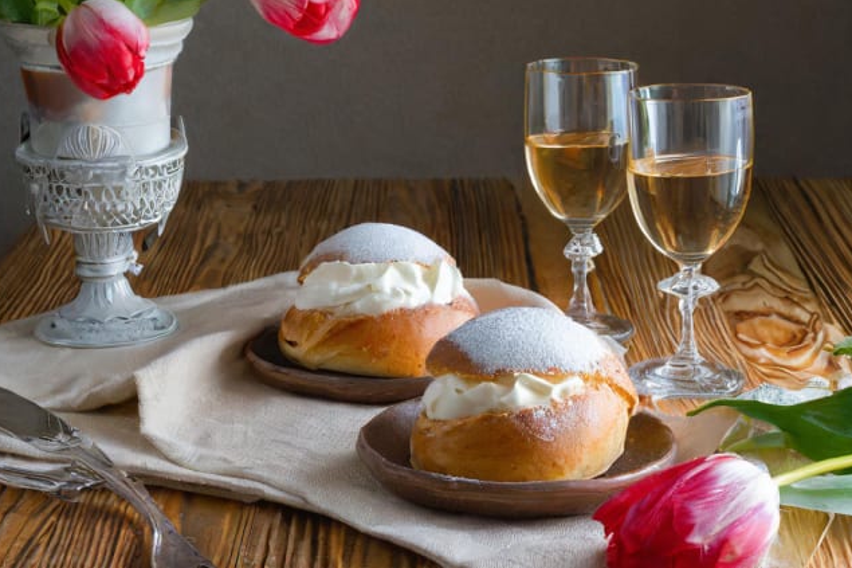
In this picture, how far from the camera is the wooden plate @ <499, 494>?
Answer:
36.0 inches
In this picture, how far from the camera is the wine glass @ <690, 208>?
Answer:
42.2 inches
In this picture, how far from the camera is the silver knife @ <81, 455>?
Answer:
38.7 inches
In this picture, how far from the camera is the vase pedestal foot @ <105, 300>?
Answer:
47.8 inches
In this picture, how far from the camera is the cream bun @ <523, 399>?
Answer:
36.7 inches
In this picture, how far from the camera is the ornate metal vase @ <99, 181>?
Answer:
46.5 inches
